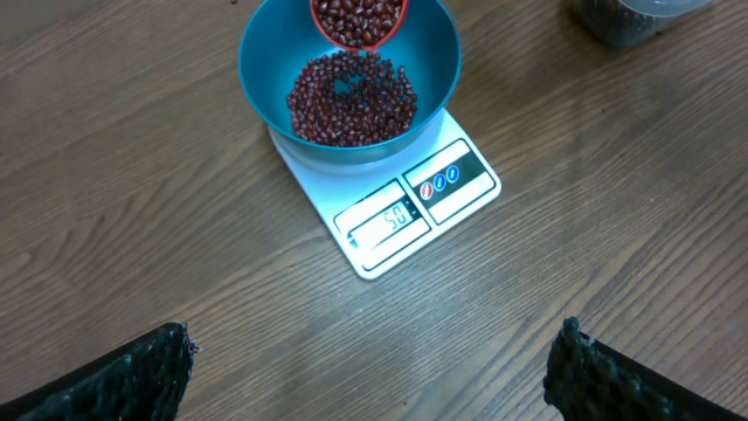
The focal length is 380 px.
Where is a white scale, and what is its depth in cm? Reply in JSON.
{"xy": [390, 202], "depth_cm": 33.1}
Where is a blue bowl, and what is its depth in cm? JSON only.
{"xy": [284, 41], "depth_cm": 32.1}
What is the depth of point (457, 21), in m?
0.417
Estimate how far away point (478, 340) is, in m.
0.313
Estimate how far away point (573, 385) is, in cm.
8.6
